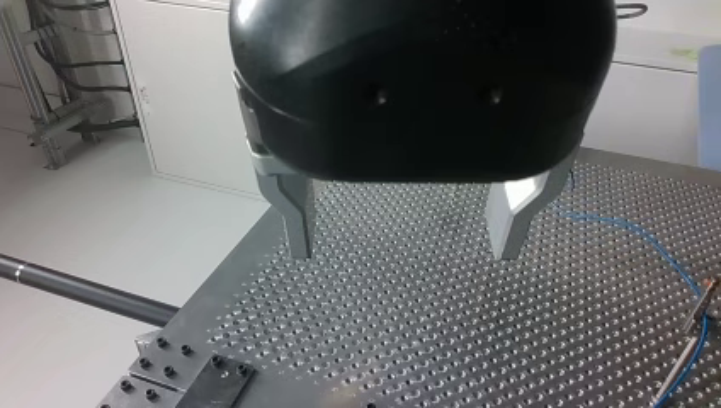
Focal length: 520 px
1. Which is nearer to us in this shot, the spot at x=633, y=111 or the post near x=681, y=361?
post near x=681, y=361
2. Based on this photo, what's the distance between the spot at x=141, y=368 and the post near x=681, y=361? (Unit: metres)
0.55
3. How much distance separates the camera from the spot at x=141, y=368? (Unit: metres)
0.54
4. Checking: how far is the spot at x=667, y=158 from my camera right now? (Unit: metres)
1.33
